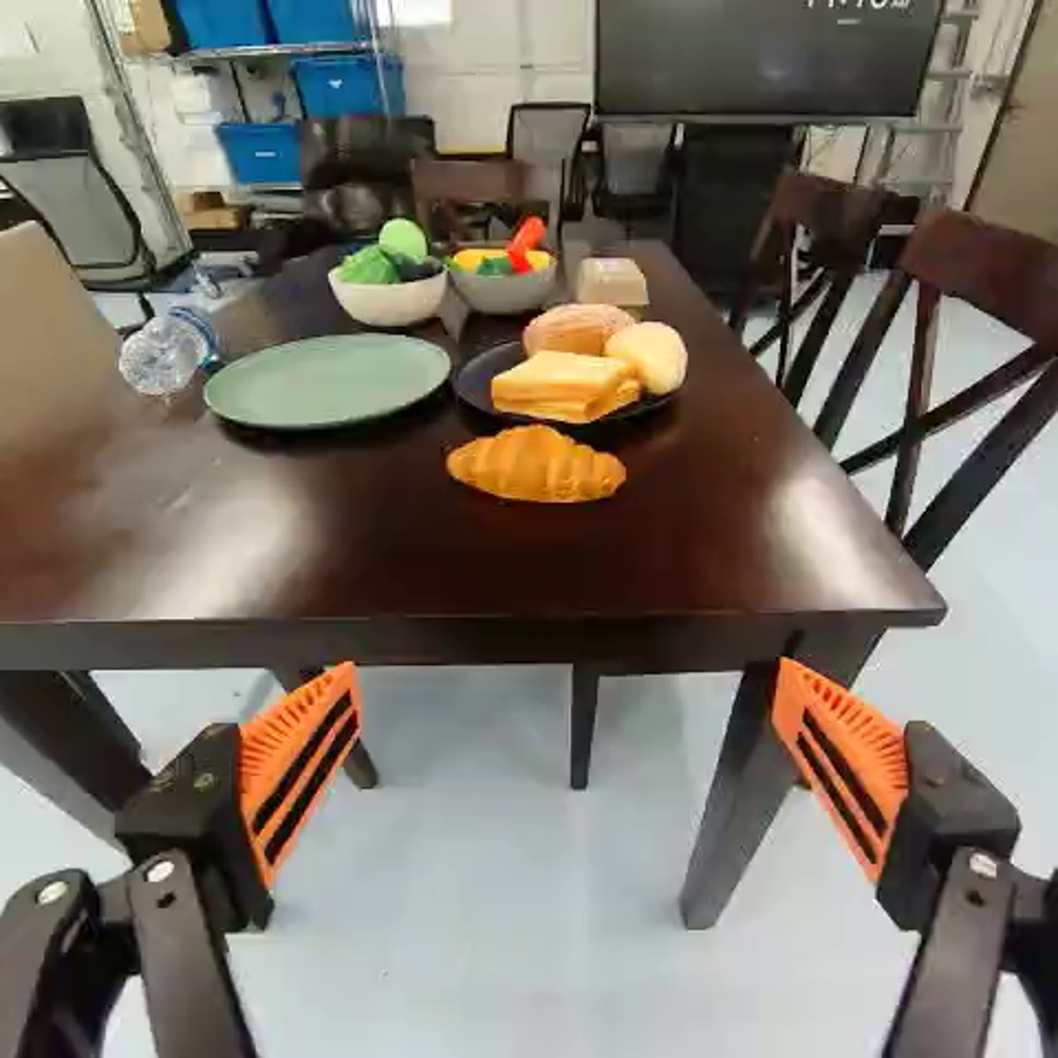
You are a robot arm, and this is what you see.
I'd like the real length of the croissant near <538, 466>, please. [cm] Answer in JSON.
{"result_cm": 14.1}

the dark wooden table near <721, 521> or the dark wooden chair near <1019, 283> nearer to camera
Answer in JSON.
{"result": "dark wooden table"}

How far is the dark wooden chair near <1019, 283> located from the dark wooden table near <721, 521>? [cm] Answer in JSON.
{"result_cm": 43.3}

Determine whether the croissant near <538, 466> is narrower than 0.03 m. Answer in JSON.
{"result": false}

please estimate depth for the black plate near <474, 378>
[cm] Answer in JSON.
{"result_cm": 58.0}

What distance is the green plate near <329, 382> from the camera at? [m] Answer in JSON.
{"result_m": 0.577}

